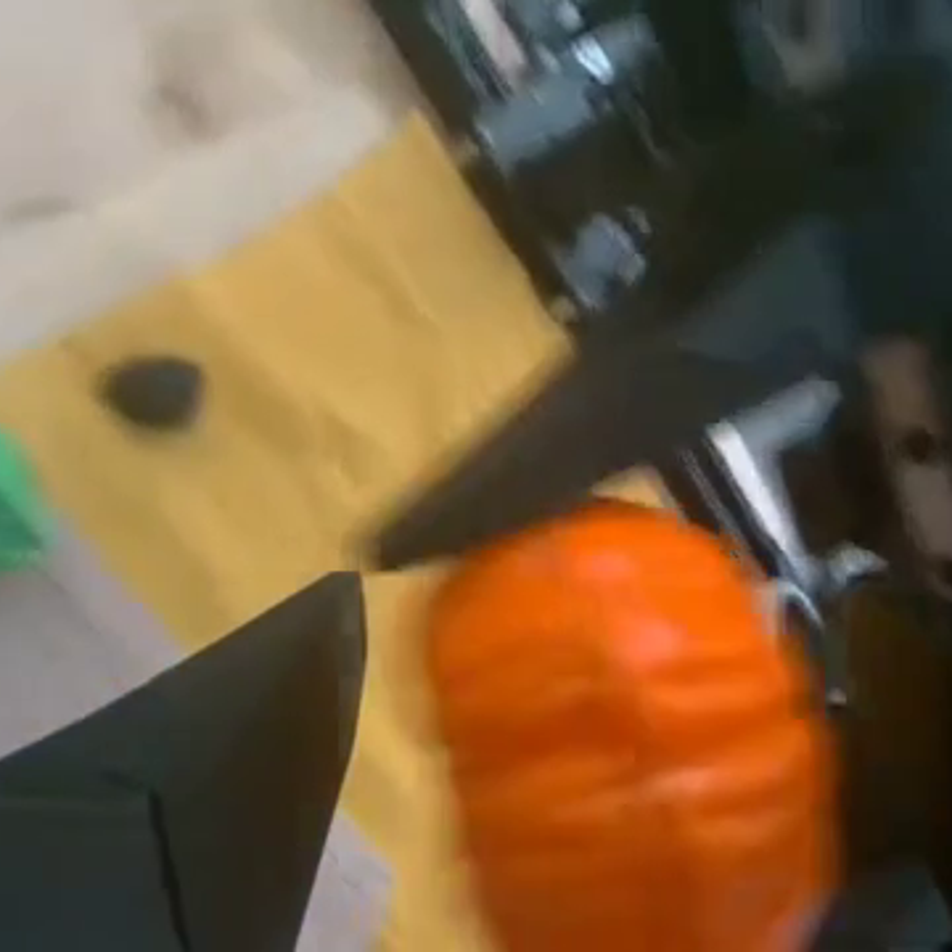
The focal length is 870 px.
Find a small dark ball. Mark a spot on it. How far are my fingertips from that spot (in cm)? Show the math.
Where the fingertips would meet: at (584, 619), depth ≈ 10.9 cm
Small dark ball: at (152, 384), depth ≈ 25.3 cm
Ahead = object depth - fingertip depth = 25.3 - 10.9 = 14.4 cm
Right of the fingertips ≈ -11.3 cm
Down from the fingertips ≈ -4.4 cm
Distance = √(ahead² + right² + down²) = √(14.4² + (-11.3)² + (-4.4)²) = 18.8 cm
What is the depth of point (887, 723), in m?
0.08
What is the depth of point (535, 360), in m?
0.49
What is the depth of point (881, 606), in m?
0.09
